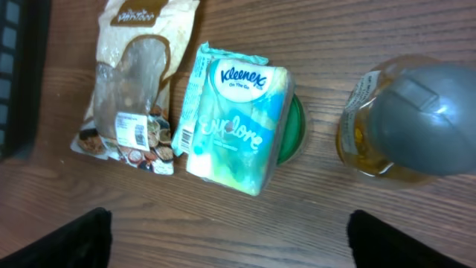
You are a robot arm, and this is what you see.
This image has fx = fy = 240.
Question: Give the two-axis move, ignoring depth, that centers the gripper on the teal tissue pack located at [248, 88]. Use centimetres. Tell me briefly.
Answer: Shift 0.7 cm right and 3.6 cm up.

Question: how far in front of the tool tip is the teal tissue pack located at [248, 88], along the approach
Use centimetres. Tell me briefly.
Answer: 6.5 cm ahead.

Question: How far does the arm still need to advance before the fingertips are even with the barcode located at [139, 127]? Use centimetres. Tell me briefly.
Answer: 16.9 cm more.

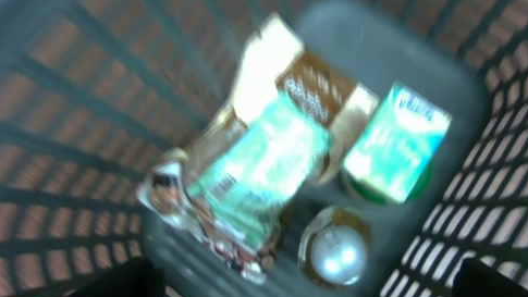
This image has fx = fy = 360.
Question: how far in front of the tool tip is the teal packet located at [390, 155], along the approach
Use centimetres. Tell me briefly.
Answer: 15.8 cm ahead.

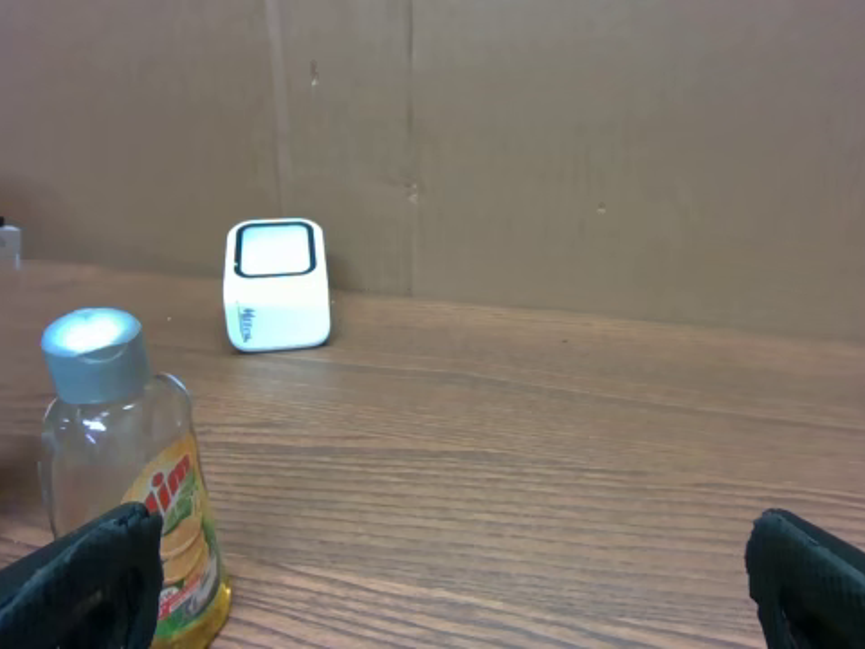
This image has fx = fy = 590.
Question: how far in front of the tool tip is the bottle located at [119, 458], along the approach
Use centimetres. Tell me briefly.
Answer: 10.2 cm ahead.

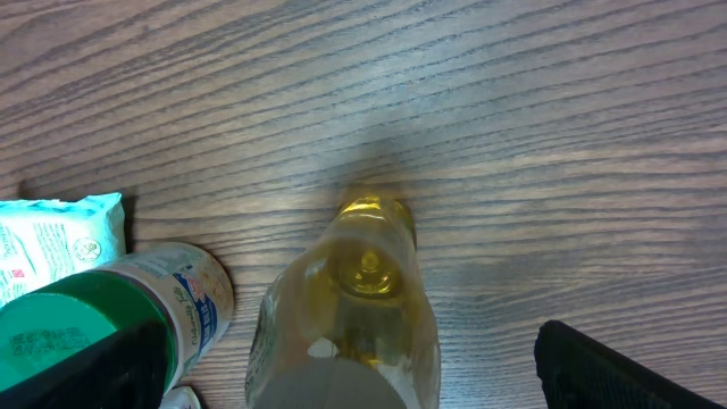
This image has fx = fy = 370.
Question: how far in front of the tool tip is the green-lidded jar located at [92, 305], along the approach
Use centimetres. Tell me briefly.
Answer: 3.3 cm ahead.

